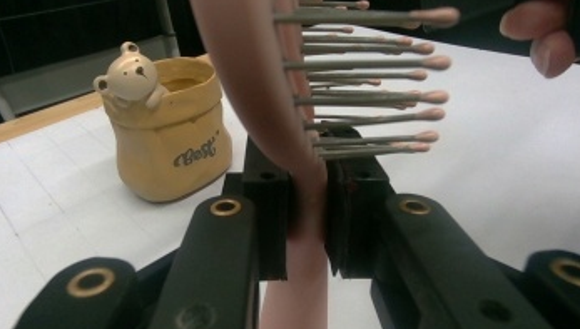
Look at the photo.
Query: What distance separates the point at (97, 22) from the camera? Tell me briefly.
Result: Close to 150.1 centimetres.
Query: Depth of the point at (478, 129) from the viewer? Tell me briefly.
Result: Roughly 32.0 centimetres from the viewpoint.
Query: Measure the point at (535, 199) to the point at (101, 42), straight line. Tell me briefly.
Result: Looks like 170.5 centimetres.
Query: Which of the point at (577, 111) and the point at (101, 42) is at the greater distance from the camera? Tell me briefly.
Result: The point at (101, 42), I'd say.
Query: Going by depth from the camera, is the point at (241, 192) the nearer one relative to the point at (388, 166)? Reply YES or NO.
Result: YES
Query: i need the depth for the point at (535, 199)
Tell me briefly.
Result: Somewhere near 24.5 centimetres.
